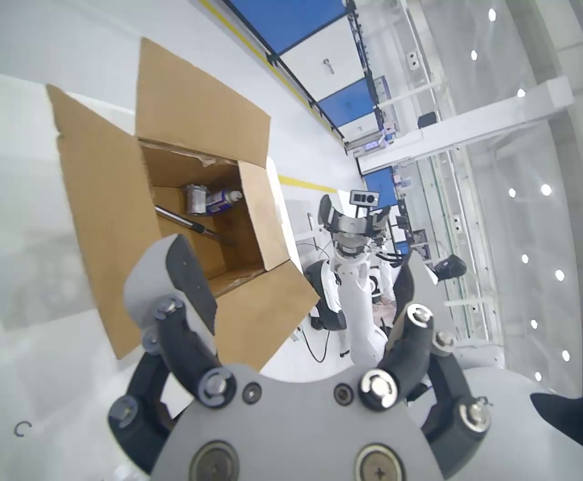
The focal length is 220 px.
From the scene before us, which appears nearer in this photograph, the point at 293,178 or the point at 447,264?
the point at 447,264

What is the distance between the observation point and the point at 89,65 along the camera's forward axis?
0.88 m

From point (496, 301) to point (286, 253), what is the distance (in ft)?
23.75

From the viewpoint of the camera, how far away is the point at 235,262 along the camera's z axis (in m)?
0.58

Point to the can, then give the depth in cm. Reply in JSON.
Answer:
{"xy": [196, 200], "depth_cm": 46.5}

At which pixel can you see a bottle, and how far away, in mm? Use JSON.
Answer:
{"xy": [221, 200], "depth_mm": 476}

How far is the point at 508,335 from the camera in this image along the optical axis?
524.0 centimetres

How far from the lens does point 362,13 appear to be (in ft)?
15.58

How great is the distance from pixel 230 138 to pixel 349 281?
41.6cm

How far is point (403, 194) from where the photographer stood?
6.42 meters

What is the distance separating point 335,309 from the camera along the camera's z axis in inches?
80.77

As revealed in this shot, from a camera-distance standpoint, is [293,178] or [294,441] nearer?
[294,441]

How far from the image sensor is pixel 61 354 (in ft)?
0.89

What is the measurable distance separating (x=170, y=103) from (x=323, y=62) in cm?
336.9

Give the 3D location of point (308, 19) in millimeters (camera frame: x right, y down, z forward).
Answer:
(100, -2317, 2145)

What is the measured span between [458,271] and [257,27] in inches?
122.11

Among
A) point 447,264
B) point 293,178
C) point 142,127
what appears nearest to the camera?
point 142,127

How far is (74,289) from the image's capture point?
299 millimetres

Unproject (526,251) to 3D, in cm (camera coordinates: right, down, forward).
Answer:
(542.0, 26.9, 480.9)

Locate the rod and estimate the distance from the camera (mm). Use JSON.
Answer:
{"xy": [191, 223], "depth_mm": 474}
